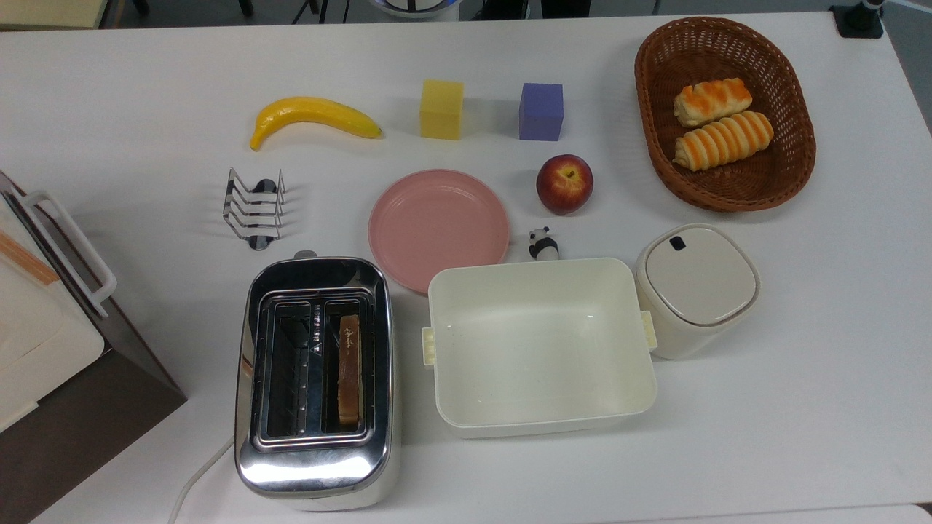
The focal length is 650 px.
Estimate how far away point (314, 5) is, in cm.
61.7
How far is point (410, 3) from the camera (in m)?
0.619
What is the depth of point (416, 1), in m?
0.622
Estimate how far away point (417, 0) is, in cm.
62.1
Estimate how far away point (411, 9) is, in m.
0.626
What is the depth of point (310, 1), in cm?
61.2
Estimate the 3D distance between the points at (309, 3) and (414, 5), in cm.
9.9
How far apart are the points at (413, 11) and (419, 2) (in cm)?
1.0
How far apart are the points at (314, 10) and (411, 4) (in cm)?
9.3
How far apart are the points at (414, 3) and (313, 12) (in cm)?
9.8
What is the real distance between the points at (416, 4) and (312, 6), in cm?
9.9
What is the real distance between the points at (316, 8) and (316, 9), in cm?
0.4
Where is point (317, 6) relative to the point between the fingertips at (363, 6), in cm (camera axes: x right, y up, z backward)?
-4.3, -0.3, 0.8
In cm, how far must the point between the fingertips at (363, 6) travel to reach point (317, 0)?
4.4
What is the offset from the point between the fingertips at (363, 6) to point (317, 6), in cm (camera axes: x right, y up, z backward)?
-4.3, -0.4, 0.8
